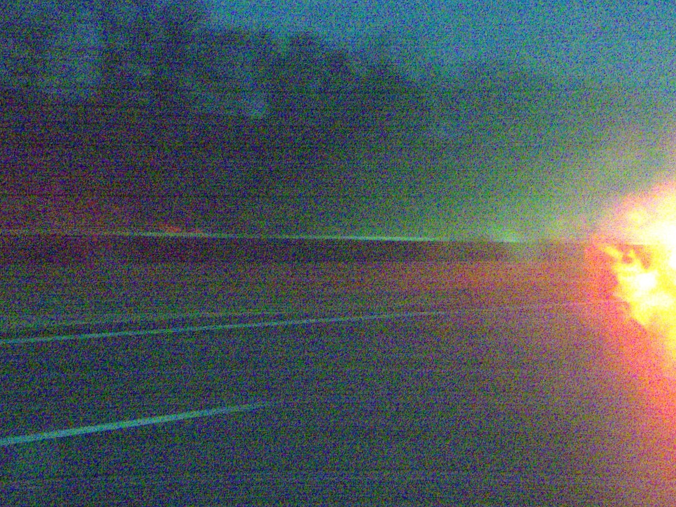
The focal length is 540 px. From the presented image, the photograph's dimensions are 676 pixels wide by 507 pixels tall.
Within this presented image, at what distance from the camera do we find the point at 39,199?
31.7 meters

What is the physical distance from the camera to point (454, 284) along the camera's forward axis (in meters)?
12.5

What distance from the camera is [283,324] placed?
8.97m

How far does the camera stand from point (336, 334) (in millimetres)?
7853

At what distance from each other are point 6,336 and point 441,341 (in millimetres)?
5838

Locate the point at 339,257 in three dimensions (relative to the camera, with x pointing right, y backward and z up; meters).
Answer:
(0.05, -11.25, -0.08)

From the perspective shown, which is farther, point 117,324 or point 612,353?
point 117,324

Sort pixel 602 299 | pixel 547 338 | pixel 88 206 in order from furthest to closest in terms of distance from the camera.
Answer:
pixel 88 206
pixel 602 299
pixel 547 338

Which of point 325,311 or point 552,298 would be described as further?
point 552,298

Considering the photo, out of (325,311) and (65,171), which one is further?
(65,171)

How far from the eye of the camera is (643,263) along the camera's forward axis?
10.7 metres

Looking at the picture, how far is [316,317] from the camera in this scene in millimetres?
9366

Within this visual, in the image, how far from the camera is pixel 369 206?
141 ft

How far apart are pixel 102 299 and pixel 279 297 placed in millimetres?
3060

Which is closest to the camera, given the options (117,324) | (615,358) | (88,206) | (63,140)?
(615,358)

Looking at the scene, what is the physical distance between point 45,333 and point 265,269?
3.96 metres

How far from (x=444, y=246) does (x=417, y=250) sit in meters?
0.74

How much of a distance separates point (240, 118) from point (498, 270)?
144 ft

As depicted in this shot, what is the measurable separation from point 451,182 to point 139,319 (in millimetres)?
44418

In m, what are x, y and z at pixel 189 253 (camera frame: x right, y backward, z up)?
(-2.78, -10.24, 0.00)

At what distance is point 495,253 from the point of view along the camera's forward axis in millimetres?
13481

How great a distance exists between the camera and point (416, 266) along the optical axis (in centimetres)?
1205

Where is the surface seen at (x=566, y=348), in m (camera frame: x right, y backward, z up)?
(3.04, -7.10, -1.21)
